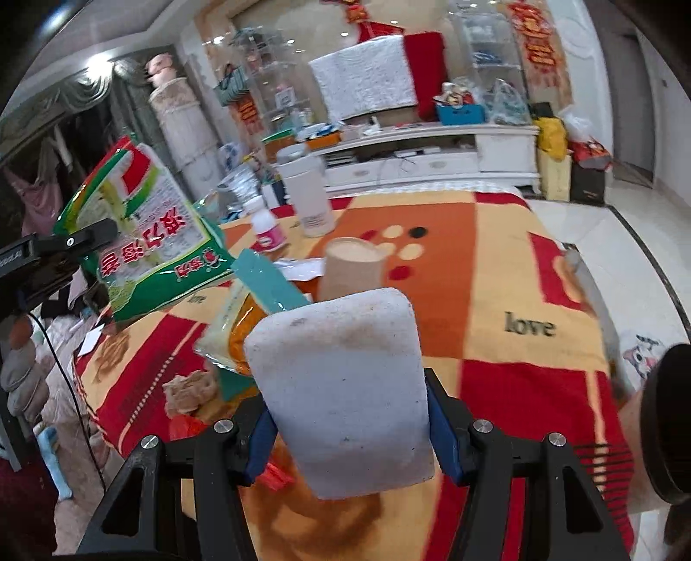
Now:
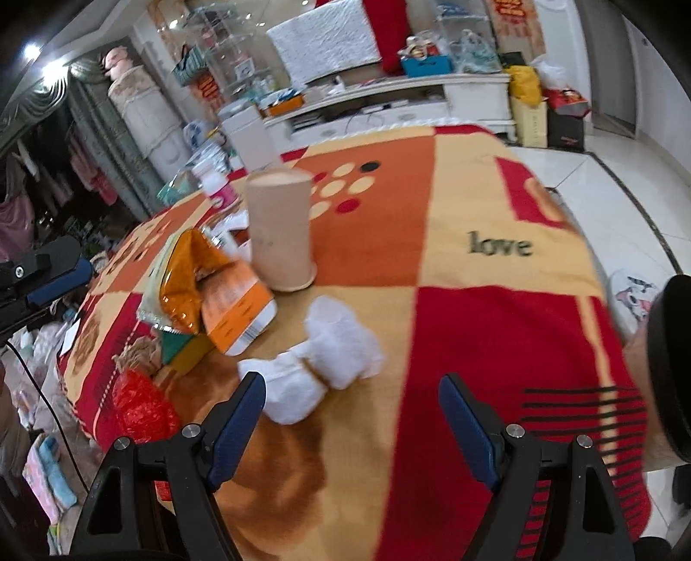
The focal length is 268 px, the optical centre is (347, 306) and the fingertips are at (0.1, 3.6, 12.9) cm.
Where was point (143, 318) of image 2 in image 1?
[204, 354]
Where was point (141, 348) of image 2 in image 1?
[194, 380]
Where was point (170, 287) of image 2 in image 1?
[240, 333]
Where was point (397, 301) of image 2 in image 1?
[445, 370]
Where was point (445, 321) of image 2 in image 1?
[484, 391]
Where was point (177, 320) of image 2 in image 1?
[246, 365]
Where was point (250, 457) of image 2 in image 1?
[312, 491]
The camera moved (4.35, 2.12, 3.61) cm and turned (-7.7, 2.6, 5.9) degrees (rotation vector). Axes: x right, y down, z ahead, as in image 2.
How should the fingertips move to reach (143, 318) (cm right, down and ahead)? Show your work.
Match in image 1: (204, 354)
Lens distortion: too large to triangulate
Depth by eye ~ 21.3 cm
Right of the camera ~ -20.7 cm
Down from the camera ~ 1.2 cm
From the fingertips = (right, down, depth) - fingertips = (-20.7, 1.2, 21.3) - (0.1, 3.6, 12.9) = (-20.8, -2.4, 8.4) cm
Would the fingertips close on that exact spot? no
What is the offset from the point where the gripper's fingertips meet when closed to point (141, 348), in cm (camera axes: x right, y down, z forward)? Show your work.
Match in image 1: (194, 380)
Lens distortion: too large to triangulate
Depth by eye ~ 20.9 cm
Right of the camera ~ -21.0 cm
Down from the camera ~ 4.2 cm
From the fingertips = (right, down, depth) - fingertips = (-21.0, 4.2, 20.9) - (0.1, 3.6, 12.9) = (-21.1, 0.6, 8.0) cm
Would the fingertips close on that exact spot? no
